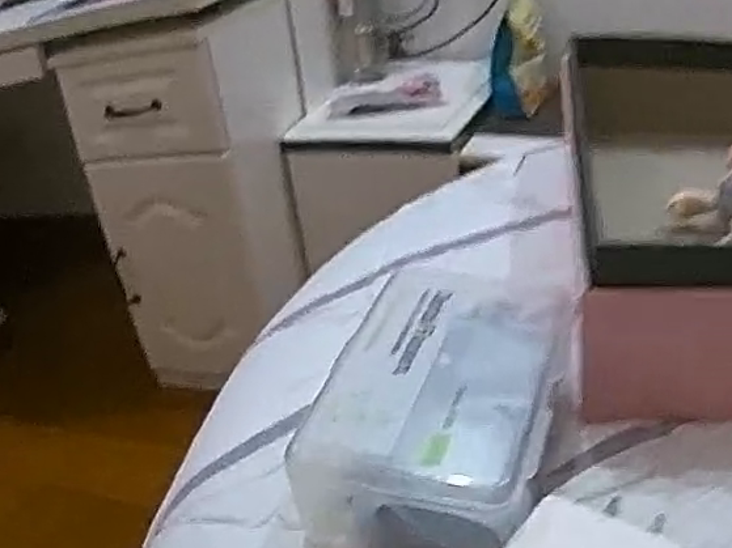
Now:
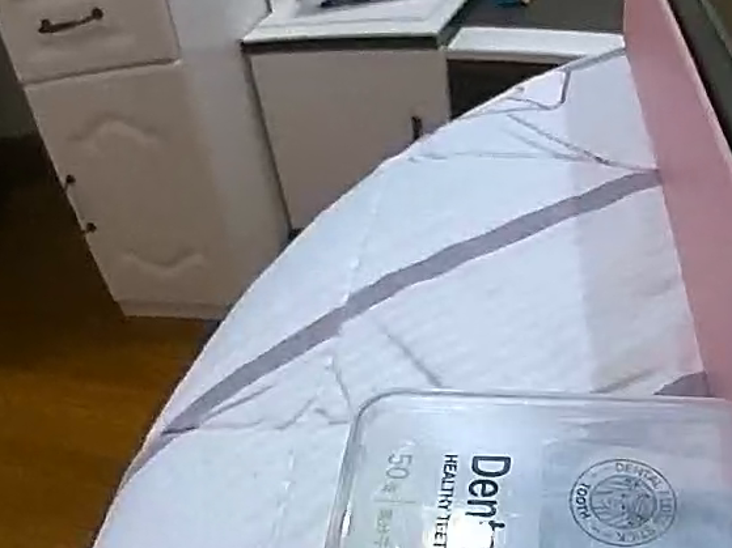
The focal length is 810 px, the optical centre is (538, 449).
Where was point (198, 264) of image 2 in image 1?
[230, 338]
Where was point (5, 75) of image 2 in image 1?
[66, 154]
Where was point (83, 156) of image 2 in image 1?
[134, 233]
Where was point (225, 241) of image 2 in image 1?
[256, 317]
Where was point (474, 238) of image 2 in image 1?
[451, 243]
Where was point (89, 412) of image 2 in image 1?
[124, 466]
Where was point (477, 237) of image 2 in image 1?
[452, 243]
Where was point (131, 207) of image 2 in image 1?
[174, 283]
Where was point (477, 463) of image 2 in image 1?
[433, 296]
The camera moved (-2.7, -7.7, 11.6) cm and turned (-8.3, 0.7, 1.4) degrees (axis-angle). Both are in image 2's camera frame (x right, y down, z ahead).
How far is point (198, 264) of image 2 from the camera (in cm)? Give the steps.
In image 1: (230, 338)
Lens distortion: too large to triangulate
Depth ≈ 114.3 cm
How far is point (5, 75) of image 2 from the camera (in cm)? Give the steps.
In image 1: (66, 154)
Lens distortion: too large to triangulate
Depth ≈ 147.6 cm
